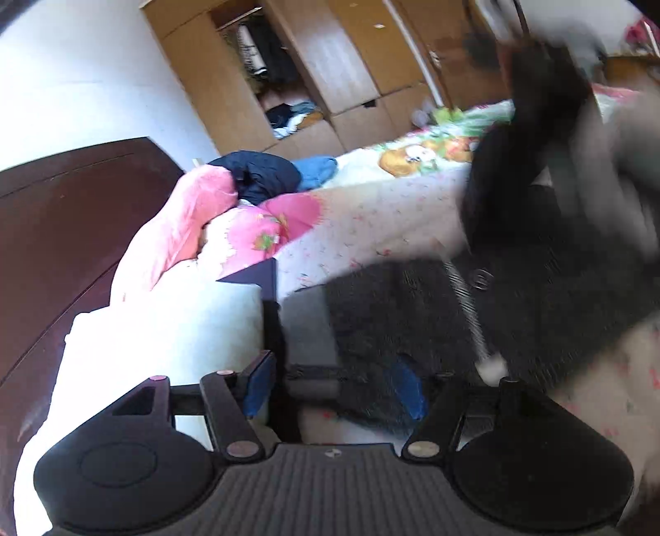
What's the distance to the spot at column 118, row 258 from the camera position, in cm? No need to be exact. 64
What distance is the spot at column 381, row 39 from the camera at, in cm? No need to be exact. 162
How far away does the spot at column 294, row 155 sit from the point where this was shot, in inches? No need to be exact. 81
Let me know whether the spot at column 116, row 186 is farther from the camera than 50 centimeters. Yep.
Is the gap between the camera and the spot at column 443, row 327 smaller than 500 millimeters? Yep.
